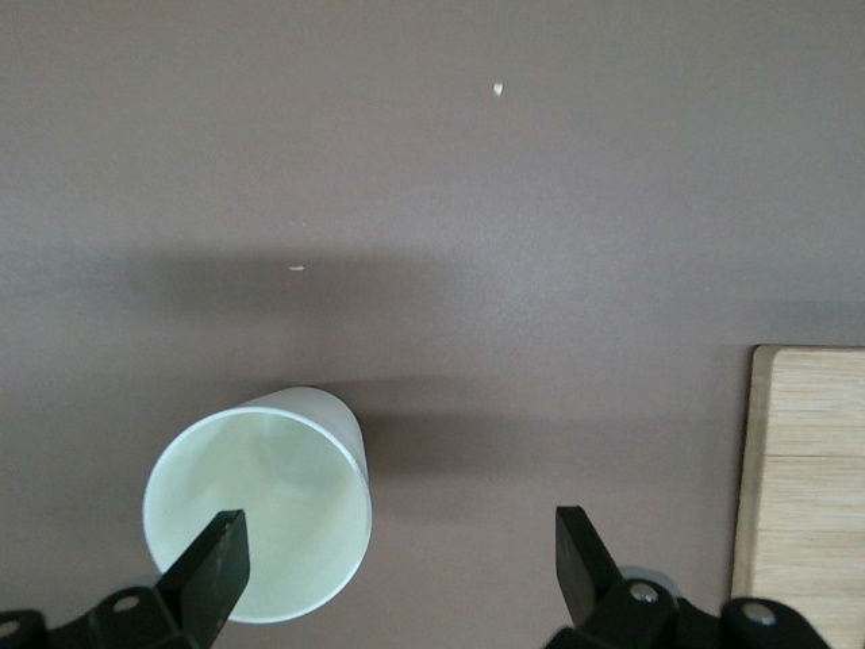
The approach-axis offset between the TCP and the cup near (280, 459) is 86 millimetres.
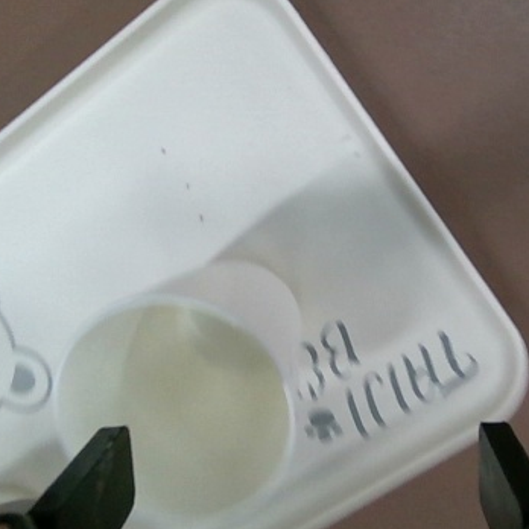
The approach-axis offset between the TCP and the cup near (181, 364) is 88 millimetres.
